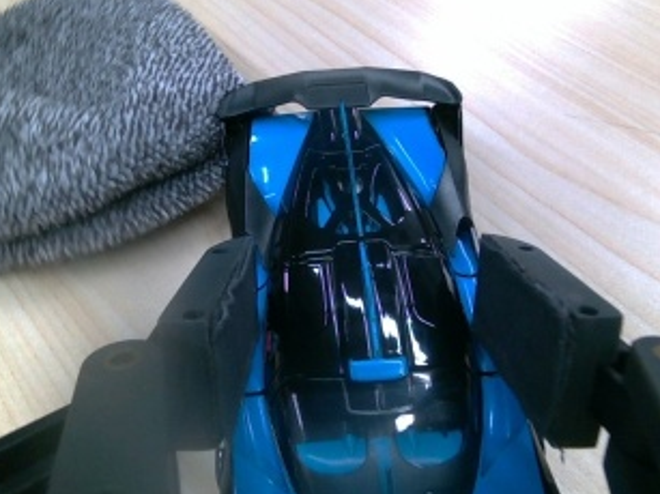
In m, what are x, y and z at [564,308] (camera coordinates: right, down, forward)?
(0.033, 0.009, 0.067)

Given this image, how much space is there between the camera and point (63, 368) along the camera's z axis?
0.125 m

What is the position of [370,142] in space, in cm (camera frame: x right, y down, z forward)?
(1.0, -2.5, 11.1)

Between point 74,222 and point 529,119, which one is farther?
point 529,119

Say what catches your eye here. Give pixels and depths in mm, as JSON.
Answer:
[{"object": "cloth", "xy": [54, 149], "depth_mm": 125}]

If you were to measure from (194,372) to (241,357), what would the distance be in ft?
0.047

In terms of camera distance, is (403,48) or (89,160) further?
(403,48)

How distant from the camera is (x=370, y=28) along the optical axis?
201 millimetres

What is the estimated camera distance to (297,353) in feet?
0.275

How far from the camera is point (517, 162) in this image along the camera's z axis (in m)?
0.162

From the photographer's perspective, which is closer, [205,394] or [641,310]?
[205,394]

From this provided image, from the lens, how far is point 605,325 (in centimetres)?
6.5

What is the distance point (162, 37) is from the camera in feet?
0.467

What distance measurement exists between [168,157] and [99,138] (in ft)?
0.060

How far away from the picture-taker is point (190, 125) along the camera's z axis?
123 mm

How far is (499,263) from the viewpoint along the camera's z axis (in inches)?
3.26

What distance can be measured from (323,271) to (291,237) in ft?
0.040

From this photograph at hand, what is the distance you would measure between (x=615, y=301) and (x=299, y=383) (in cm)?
10.3
